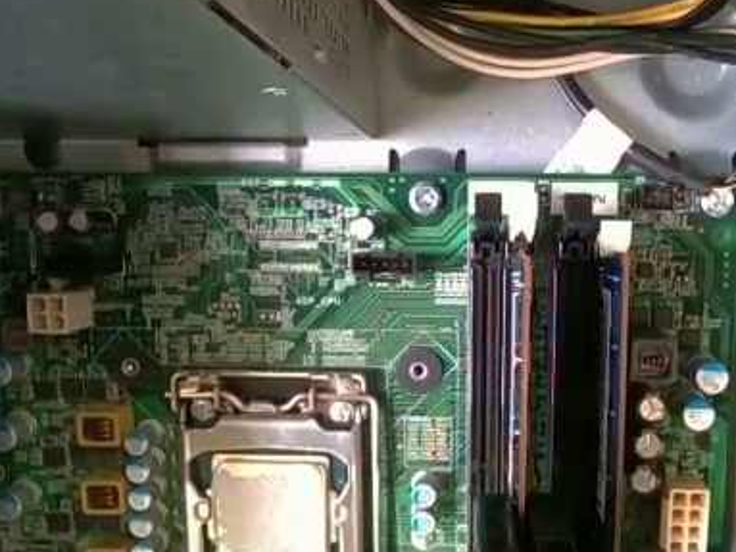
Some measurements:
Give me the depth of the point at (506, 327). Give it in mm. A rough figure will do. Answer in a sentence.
The camera is separated from the point at (506, 327) by 162 mm.
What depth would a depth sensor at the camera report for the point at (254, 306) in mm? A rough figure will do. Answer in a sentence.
From where the picture was taken, the point at (254, 306) is about 198 mm away.
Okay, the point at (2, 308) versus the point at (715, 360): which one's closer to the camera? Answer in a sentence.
Of the point at (2, 308) and the point at (715, 360), the camera is closer to the point at (715, 360).
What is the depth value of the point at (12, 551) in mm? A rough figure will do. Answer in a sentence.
Along the camera's viewing axis, the point at (12, 551) is 213 mm out.
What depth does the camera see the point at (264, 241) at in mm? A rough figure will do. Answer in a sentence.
Seen from the camera, the point at (264, 241) lies at a depth of 197 mm.
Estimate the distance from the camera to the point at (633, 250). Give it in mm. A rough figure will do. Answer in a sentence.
The range from the camera to the point at (633, 250) is 183 mm.
